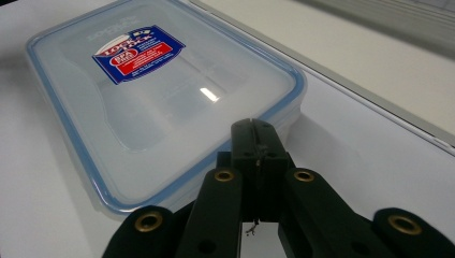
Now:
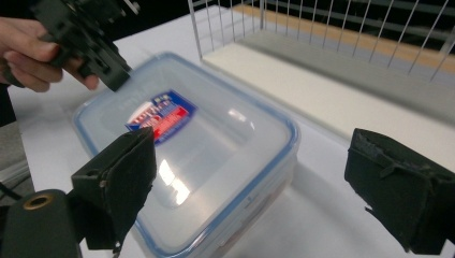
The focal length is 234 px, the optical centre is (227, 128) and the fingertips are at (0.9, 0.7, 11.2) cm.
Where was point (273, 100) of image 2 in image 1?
[272, 45]
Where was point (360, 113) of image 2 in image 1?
[374, 59]
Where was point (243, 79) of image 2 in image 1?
[236, 19]
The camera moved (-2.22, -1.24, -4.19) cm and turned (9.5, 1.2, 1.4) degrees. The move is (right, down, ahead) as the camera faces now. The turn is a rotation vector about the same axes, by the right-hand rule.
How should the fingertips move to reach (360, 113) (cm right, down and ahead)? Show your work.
Same point in image 1: (374, 59)
Lens distortion: small
Without the rotation = (374, 59) rotated by (-9.5, -1.2, -1.4) degrees = (361, 97)
Disparity in y = 97 - 113 = -16 px
Pixels from centre = 97 - 128 = -31 px
Depth = (focal length * move down - pixels from centre * move ahead) / disparity = (234 * (-1.24) - (-31) * (-4.19)) / (-16) = (-290.16 - 129.89) / (-16) = -420.05 / (-16) = 26.3 cm
Right of the camera = (x - centre x) * depth / focal length = (360 - 227) * 26.3 / 234 = 14.9 cm
Down from the camera = (y - centre y) * depth / focal length = (113 - 128) * 26.3 / 234 = -1.7 cm
From the fingertips = (right, down, depth) - fingertips = (14.9, -1.7, 26.3) - (0.9, 0.7, 11.2) = (14.0, -2.4, 15.1) cm
Between the fingers? no
